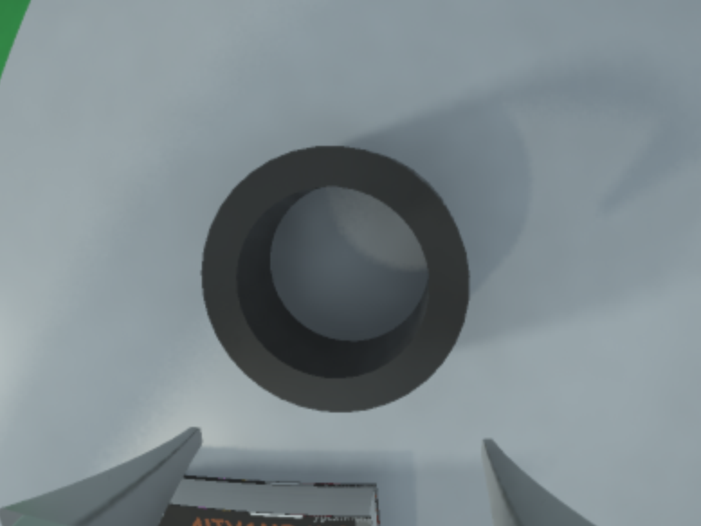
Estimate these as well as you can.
Prompt: The spot at (109, 301) is it farther from camera than the spot at (456, 26)? (yes/no)
Response: Yes

Prompt: What is the direct line distance between the spot at (110, 335) and the spot at (456, 26)? I need it in centimetres.
Response: Roughly 24.0 cm

Prompt: The spot at (109, 301) is how far from the spot at (355, 276)? I need it in centimetres.
Response: Roughly 13.8 cm

Prompt: What depth does the camera see the spot at (494, 15) at? I need it in centimetres.
Response: Roughly 22.5 cm

